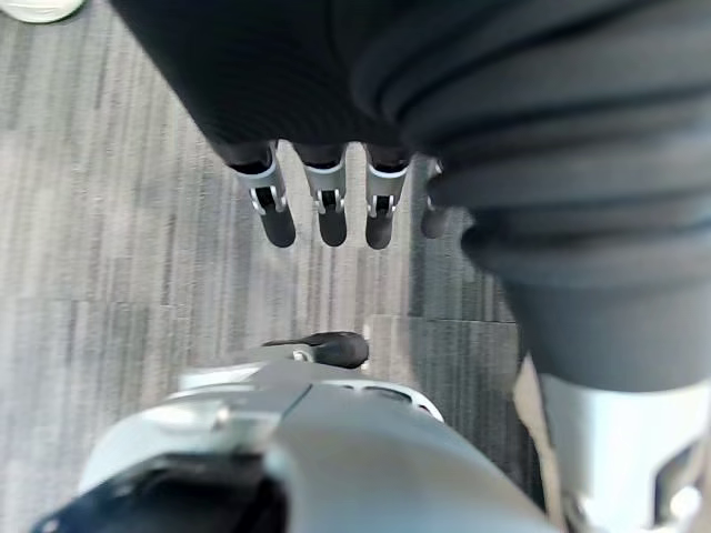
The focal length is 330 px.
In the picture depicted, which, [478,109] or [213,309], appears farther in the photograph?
[213,309]

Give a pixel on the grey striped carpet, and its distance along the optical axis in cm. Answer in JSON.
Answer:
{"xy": [101, 222], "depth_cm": 56.8}

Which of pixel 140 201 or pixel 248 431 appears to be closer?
pixel 248 431

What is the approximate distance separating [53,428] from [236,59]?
2.422 feet

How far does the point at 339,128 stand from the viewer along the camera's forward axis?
80 millimetres

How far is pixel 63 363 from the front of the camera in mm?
549

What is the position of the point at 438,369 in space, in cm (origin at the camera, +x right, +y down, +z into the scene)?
(13.4, 16.8, 61.4)

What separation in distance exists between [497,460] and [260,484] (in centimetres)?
64.8

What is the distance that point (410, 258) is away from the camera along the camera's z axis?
24.20 inches

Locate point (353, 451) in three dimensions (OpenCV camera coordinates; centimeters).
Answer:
(-0.3, 5.4, 10.4)

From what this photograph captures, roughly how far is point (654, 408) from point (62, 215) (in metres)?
0.763

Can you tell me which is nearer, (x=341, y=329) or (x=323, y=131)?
(x=323, y=131)

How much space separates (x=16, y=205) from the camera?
56.0 centimetres

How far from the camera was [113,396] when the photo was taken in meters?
0.554

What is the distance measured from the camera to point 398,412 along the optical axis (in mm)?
130

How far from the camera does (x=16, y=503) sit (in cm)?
53.4

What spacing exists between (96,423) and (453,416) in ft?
1.988

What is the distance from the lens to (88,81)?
1.910 ft
